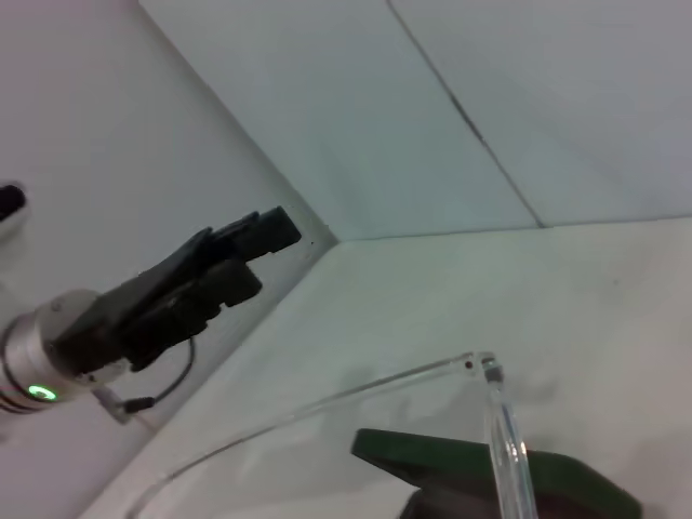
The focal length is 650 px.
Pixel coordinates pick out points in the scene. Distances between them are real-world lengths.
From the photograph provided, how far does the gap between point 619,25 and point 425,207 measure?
33.1 centimetres

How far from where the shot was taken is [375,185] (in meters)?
0.755

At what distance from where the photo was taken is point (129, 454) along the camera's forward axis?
0.812 m

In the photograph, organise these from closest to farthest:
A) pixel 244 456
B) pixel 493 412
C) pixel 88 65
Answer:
pixel 493 412 < pixel 244 456 < pixel 88 65

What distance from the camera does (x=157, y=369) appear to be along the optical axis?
2.692 feet

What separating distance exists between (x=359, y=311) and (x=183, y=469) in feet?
0.823

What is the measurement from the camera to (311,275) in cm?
92.1

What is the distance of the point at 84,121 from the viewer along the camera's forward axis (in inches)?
30.04

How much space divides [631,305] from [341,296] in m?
0.390

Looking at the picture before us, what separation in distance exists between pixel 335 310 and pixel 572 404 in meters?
0.385

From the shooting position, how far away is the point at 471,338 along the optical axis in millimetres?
559

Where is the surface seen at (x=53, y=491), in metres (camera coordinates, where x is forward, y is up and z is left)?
(0.771, -0.269, 0.349)

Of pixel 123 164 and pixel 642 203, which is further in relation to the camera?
pixel 123 164

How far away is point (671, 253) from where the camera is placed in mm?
493

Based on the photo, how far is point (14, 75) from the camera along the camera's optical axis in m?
0.723

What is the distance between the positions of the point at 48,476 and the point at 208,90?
1.643 ft

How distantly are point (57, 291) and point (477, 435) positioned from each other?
1.734 ft

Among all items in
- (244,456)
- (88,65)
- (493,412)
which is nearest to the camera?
(493,412)

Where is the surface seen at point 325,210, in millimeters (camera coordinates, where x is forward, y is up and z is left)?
(876, 68, 36)

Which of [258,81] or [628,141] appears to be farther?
[258,81]

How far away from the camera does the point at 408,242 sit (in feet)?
2.629

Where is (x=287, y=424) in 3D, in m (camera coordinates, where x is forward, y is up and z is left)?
(0.637, -0.158, 0.064)

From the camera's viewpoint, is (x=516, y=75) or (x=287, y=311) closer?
(x=516, y=75)
